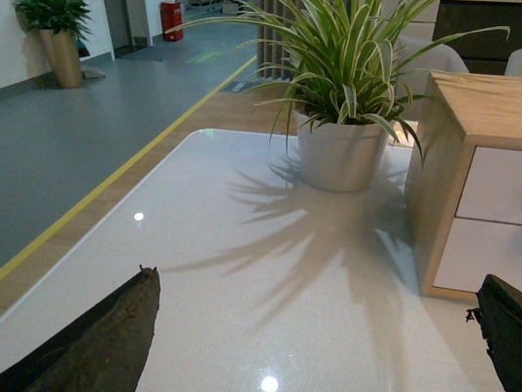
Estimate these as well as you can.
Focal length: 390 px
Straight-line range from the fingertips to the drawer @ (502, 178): 34.0 cm.
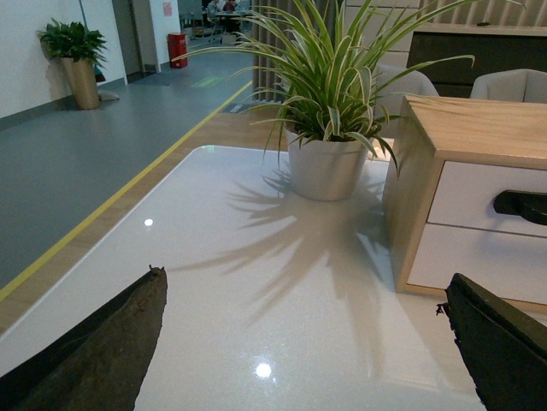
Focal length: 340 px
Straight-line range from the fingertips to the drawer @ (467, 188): 34.0 cm.
